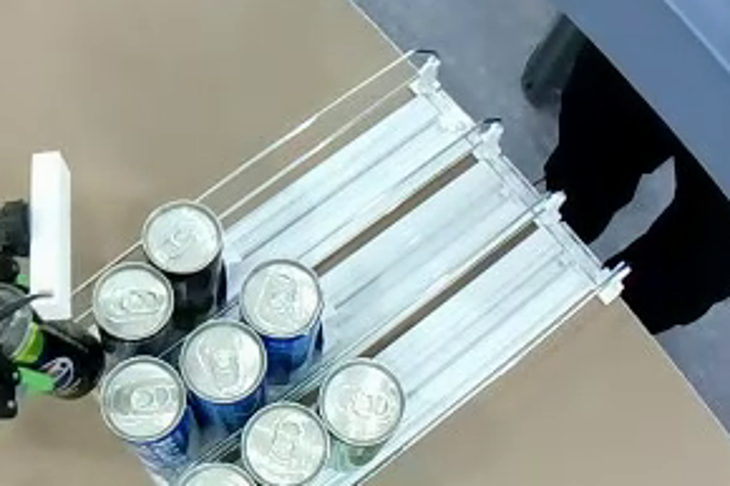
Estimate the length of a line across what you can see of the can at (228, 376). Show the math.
Physical size: about 4.6 cm
Opposite edges: (185, 376), (263, 376)
Size in pixels = 263 - 185 = 78 px
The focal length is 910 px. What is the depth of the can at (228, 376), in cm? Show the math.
Depth = focal length * physical size / size in pixels = 910 * 4.6 / 78 = 53.7 cm
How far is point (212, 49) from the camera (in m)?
0.770
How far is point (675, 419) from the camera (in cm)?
64.5
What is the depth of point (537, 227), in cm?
69.5
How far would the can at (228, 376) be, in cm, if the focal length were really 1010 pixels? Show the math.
Depth = focal length * physical size / size in pixels = 1010 * 4.6 / 78 = 59.6 cm
